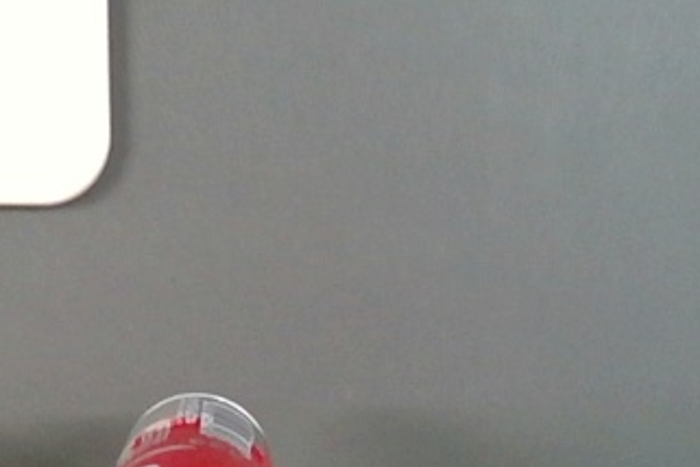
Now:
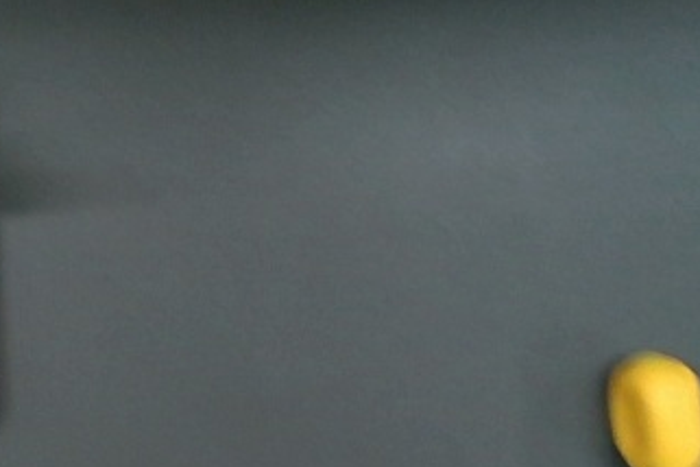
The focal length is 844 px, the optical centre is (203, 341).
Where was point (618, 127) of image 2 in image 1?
out of view
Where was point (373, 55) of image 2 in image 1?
out of view
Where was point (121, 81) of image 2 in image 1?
out of view
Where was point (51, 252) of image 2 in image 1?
out of view
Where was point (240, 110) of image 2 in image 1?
out of view
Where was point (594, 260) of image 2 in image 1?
out of view
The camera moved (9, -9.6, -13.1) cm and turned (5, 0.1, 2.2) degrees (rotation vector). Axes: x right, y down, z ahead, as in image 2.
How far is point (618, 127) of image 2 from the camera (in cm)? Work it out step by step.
Same point in image 1: out of view, so can't triangulate
Estimated depth ≈ 52.4 cm
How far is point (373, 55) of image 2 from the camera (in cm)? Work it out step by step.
Same point in image 1: out of view, so can't triangulate
Estimated depth ≈ 52.5 cm
